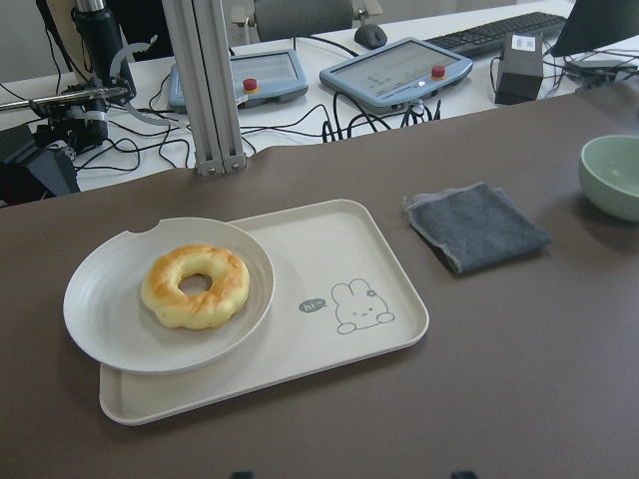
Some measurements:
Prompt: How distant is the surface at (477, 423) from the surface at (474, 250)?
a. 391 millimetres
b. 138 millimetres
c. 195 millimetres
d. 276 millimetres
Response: c.

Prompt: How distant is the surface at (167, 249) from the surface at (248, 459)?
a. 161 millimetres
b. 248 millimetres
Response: b.

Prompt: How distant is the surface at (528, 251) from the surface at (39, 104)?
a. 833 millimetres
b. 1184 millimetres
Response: a.

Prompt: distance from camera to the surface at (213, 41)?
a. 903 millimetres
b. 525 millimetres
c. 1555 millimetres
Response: b.

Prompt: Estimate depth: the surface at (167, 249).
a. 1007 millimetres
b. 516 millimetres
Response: b.

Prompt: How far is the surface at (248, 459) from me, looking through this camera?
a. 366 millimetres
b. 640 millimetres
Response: a.

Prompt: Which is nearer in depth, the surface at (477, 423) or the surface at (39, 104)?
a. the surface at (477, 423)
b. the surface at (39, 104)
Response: a.

